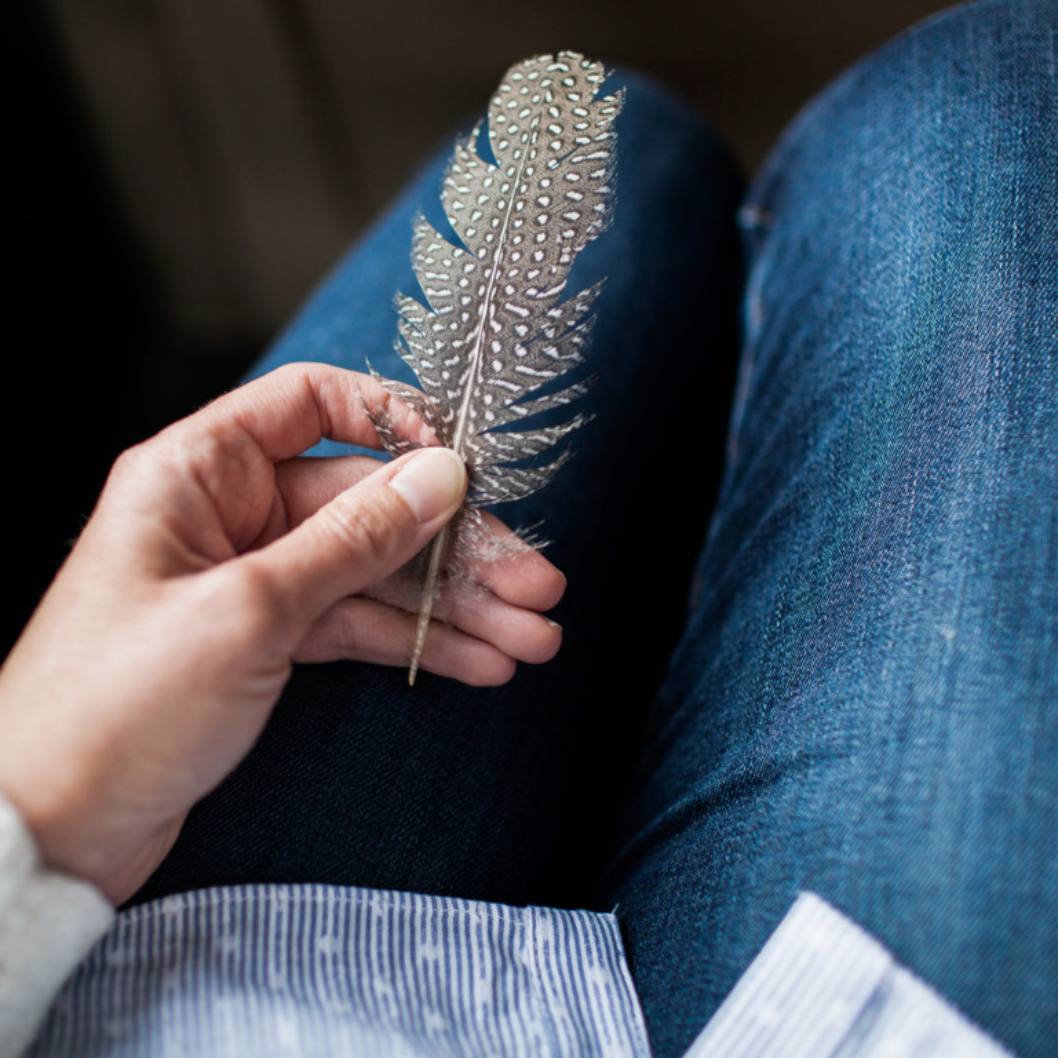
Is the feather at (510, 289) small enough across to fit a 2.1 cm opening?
No

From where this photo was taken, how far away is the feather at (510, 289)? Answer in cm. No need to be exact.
28

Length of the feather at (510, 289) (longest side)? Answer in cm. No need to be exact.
15

